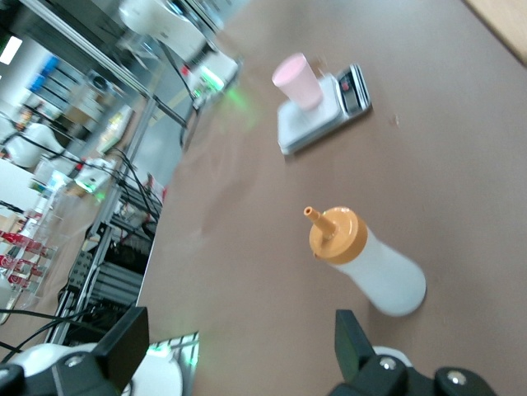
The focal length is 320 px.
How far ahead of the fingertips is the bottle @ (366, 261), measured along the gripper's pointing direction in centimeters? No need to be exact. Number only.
14
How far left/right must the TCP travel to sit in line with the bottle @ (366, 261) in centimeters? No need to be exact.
right 11
